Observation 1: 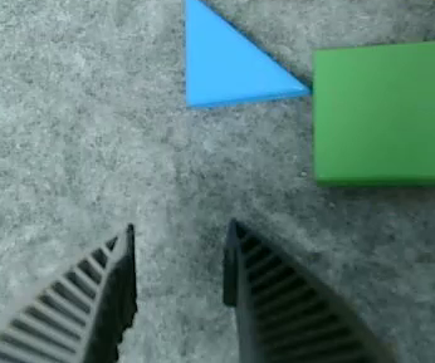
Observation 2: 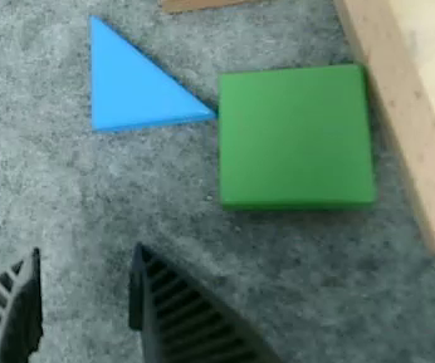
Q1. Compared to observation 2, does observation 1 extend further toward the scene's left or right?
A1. Left

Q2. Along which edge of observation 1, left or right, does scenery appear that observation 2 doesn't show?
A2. Left

